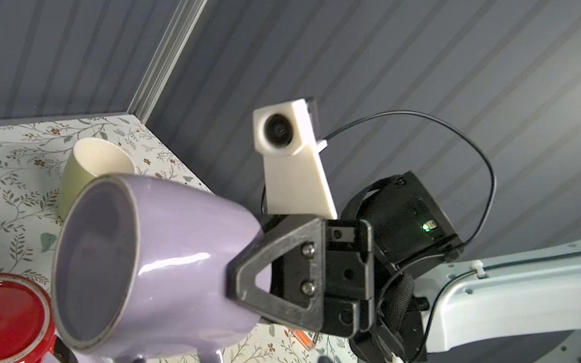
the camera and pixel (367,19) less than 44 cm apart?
no
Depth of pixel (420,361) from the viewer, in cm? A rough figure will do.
around 30 cm
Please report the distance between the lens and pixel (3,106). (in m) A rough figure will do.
around 0.43 m
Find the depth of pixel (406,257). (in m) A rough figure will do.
around 0.27 m
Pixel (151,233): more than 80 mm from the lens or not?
yes
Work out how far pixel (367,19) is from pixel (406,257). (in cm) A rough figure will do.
around 48 cm
